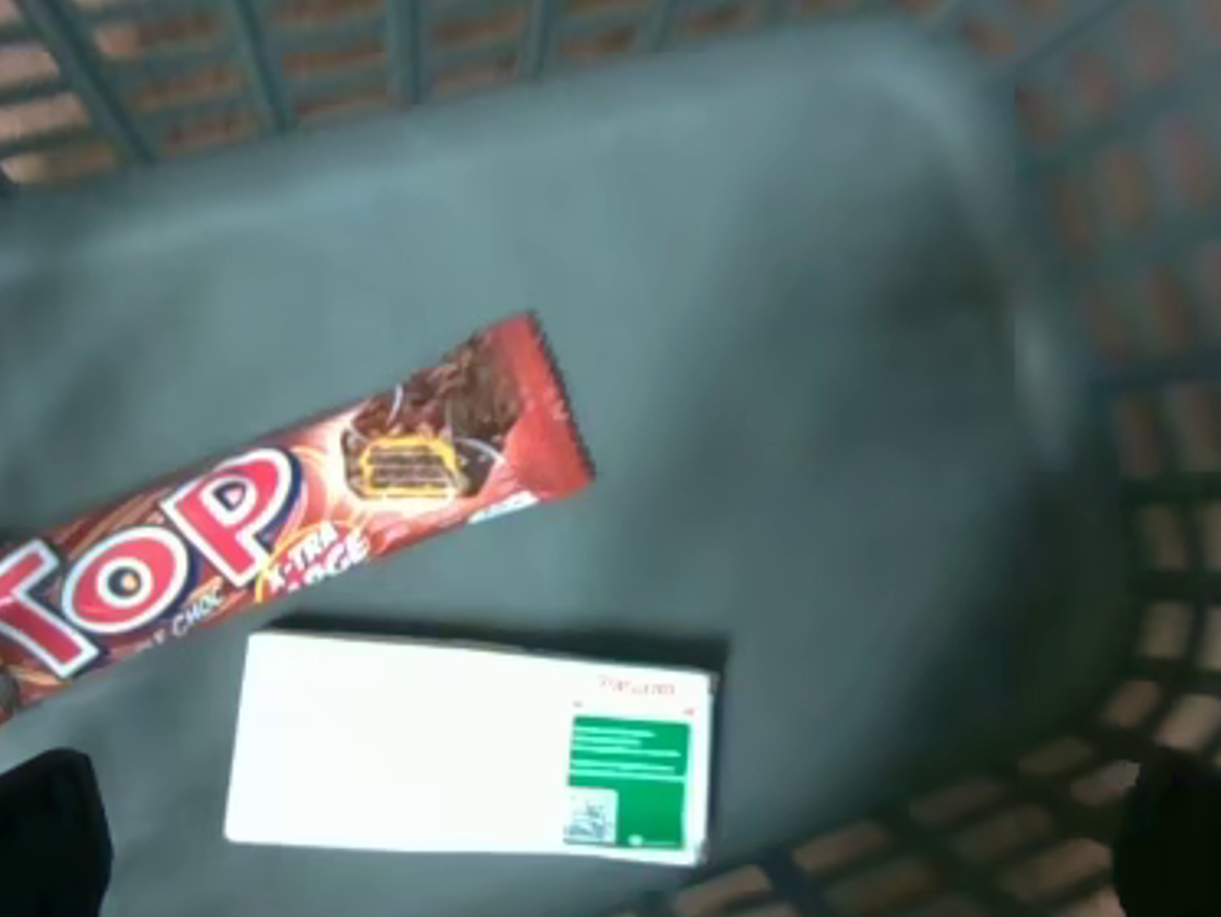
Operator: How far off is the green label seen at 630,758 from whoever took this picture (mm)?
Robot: 284 millimetres
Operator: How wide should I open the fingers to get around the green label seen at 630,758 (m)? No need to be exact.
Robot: 0.03 metres
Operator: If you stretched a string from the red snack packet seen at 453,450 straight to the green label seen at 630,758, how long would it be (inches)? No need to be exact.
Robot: 4 inches
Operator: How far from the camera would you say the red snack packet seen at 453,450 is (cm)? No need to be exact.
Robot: 29 centimetres
